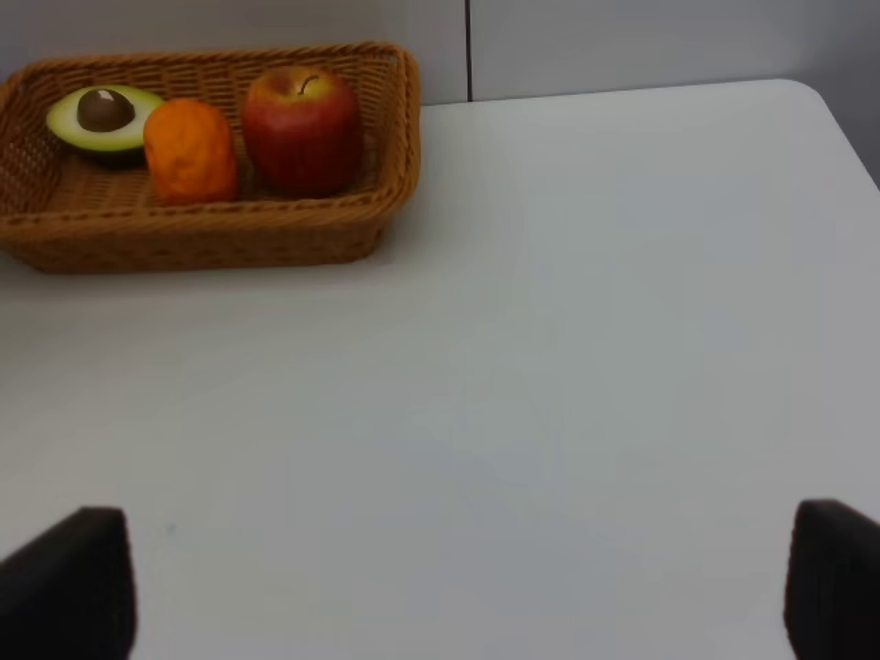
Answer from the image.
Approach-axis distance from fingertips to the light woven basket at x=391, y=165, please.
About 44.3 cm.
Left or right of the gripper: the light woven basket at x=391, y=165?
Left.
